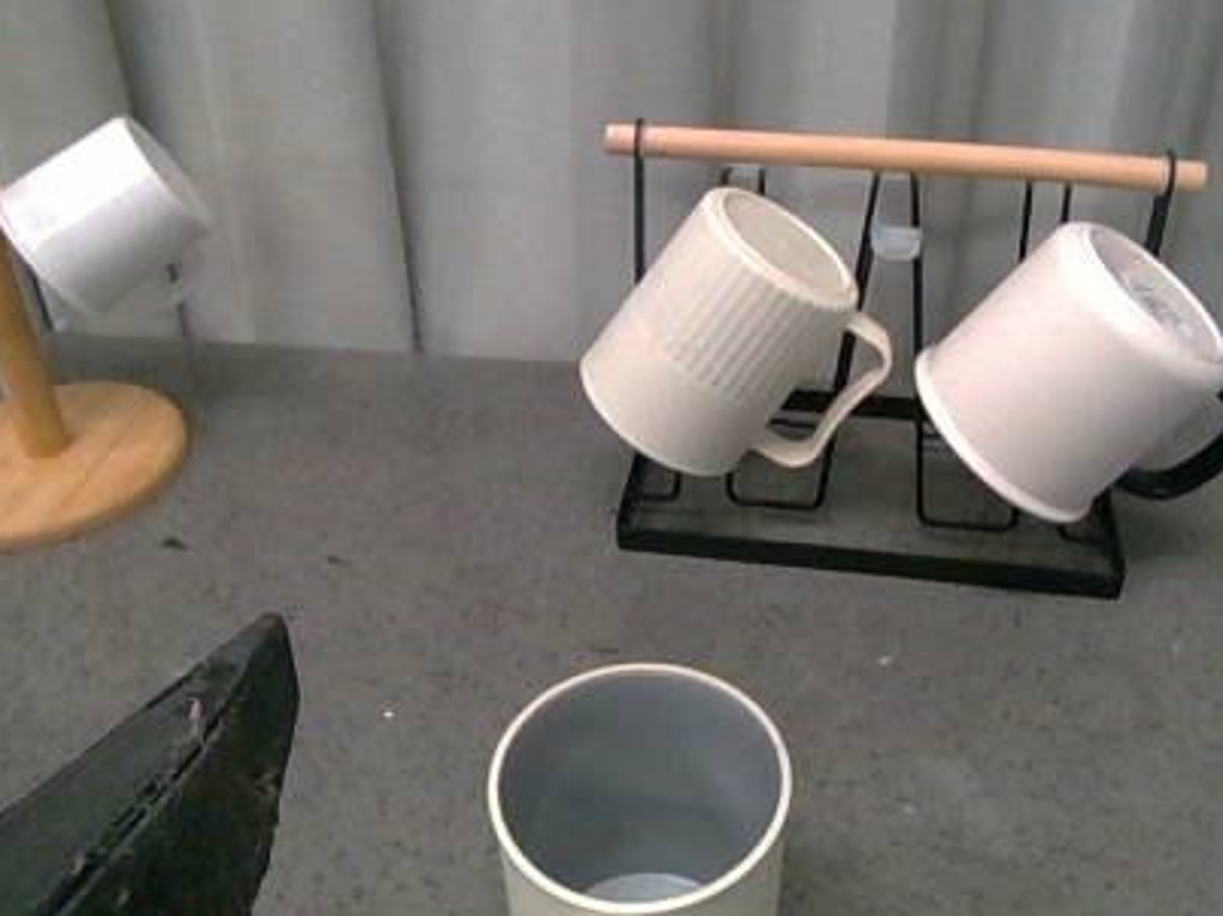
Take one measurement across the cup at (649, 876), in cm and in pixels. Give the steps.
Physical size ~ 7.0 cm
Endpoints: (505, 876), (778, 876)
Size in pixels = 778 - 505 = 273 px
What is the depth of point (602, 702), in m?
0.363
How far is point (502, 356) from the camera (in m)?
0.708
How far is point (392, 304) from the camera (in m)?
0.692
